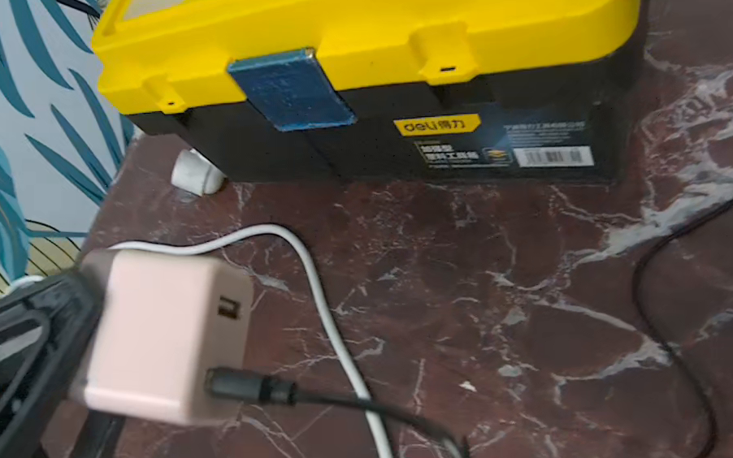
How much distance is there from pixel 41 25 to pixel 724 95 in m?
0.653

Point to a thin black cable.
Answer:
(674,358)

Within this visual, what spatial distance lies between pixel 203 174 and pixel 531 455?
1.148ft

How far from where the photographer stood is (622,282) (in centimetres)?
33.1

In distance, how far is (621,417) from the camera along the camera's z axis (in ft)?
0.984

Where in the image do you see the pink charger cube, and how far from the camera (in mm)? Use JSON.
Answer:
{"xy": [165, 352], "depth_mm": 132}

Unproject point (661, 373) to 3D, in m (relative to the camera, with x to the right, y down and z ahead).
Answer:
(0.152, 0.071, 0.302)

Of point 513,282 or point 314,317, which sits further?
point 314,317

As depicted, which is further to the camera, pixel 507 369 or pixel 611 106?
pixel 507 369

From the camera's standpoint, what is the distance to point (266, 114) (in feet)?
1.163

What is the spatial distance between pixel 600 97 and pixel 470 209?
0.143 meters

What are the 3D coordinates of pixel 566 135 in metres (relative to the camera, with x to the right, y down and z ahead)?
(0.107, -0.047, 0.317)

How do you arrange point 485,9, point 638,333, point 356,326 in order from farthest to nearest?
point 356,326, point 638,333, point 485,9

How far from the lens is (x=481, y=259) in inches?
14.76

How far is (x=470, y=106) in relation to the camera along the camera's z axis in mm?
318

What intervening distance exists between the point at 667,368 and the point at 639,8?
16.9 cm

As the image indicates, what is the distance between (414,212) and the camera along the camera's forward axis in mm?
416

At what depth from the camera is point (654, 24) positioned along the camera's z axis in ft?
1.309

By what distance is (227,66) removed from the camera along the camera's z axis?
12.95 inches
